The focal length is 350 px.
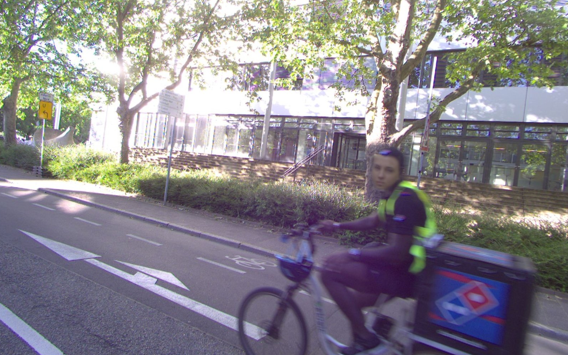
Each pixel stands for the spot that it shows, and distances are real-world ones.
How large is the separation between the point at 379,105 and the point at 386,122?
0.46 m

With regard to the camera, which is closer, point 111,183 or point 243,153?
point 111,183

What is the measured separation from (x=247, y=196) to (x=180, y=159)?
1328 centimetres

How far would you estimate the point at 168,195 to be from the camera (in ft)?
37.6

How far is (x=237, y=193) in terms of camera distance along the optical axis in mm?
10751

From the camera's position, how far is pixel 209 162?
20872mm

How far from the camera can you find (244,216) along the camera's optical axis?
9929 millimetres

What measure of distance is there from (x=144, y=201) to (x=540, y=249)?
1076 centimetres

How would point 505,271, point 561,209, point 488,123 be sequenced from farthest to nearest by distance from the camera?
point 488,123
point 561,209
point 505,271

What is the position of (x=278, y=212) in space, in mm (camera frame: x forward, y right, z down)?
(9393, -158, 908)

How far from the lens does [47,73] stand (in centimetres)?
2007

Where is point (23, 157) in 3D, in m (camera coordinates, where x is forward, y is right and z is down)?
(16.38, -12.55, -0.93)

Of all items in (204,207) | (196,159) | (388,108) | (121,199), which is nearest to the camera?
(388,108)

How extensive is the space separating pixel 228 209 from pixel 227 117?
17765 millimetres

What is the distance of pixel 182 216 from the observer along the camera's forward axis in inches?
382

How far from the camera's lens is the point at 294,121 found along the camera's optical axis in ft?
96.5

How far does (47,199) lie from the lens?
10228mm

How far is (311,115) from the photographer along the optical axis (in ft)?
76.4

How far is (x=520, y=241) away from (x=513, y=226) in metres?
0.84

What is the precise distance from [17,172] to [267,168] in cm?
1184

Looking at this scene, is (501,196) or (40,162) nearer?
(501,196)

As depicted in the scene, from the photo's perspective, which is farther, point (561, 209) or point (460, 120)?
point (460, 120)

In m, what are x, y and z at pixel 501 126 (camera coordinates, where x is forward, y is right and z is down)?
(21.97, 13.24, -2.99)
